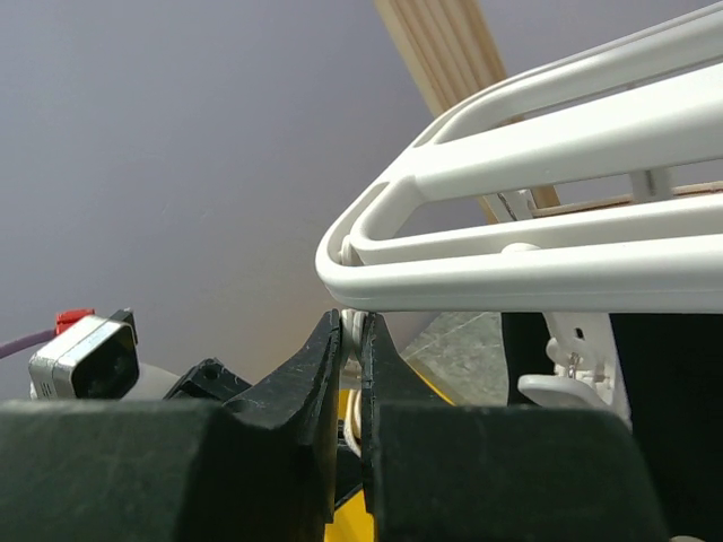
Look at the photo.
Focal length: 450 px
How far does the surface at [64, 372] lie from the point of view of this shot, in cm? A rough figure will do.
20 centimetres
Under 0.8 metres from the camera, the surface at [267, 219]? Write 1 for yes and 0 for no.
1
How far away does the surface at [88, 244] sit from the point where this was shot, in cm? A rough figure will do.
59 centimetres
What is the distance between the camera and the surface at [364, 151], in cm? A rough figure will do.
72 centimetres
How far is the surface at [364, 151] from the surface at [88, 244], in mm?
418 millimetres
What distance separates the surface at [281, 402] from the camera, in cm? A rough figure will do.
8 centimetres
